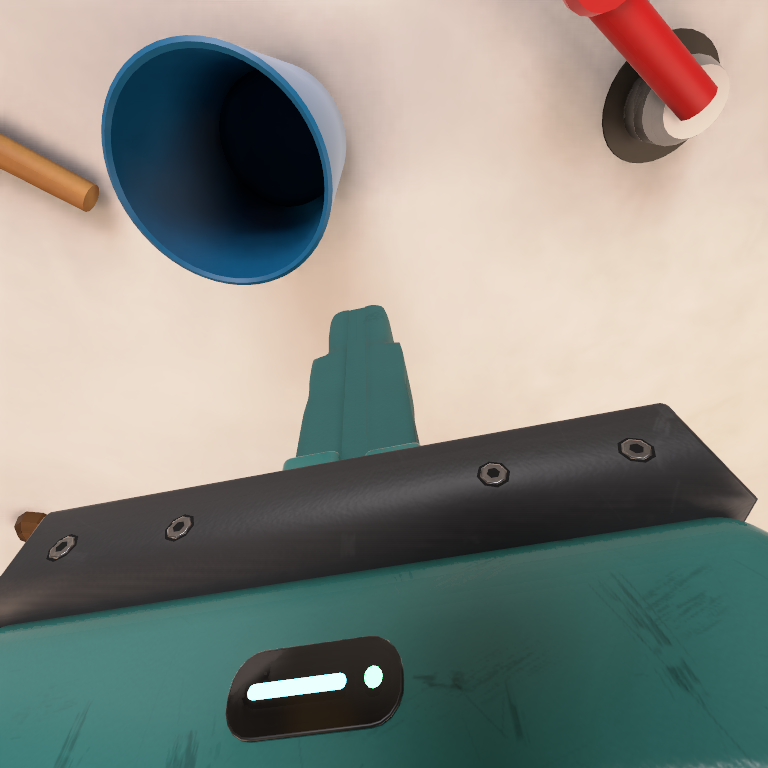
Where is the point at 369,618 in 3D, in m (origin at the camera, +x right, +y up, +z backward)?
(-0.002, -0.027, -0.046)

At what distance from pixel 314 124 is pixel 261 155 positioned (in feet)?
0.365

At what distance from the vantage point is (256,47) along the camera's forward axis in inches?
7.40

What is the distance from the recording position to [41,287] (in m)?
0.255

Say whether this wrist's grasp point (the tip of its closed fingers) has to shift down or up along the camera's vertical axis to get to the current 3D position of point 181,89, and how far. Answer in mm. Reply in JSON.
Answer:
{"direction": "up", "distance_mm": 85}

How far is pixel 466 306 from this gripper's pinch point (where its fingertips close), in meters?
0.140

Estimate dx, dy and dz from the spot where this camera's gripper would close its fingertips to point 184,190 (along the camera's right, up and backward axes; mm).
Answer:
(-73, 58, -9)

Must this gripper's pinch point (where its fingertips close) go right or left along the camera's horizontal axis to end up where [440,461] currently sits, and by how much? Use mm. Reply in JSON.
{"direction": "right", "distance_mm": 17}

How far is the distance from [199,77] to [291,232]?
2.42 inches

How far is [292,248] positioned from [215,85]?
83mm

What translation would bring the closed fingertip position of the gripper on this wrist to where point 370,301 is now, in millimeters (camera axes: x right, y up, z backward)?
(-1, 35, -116)

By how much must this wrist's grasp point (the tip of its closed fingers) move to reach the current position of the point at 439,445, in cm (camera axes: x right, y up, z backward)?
(1.7, -3.0, 8.5)

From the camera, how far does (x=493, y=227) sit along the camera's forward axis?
0.241 m

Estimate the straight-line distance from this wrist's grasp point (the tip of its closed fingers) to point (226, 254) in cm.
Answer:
6.2

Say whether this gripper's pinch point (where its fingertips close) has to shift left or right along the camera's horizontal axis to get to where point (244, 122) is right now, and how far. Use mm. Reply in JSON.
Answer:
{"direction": "left", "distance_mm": 62}

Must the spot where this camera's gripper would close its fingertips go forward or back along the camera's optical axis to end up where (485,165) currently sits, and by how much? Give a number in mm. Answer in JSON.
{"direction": "forward", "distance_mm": 69}

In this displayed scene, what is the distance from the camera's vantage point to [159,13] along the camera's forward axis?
0.591ft

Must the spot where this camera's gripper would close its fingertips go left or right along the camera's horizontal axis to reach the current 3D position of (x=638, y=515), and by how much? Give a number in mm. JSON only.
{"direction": "right", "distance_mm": 40}

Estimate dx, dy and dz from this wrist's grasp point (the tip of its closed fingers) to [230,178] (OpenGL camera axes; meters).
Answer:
(-0.071, 0.086, -0.054)

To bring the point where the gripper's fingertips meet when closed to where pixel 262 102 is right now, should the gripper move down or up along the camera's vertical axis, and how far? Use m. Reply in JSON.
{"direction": "up", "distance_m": 0.117}
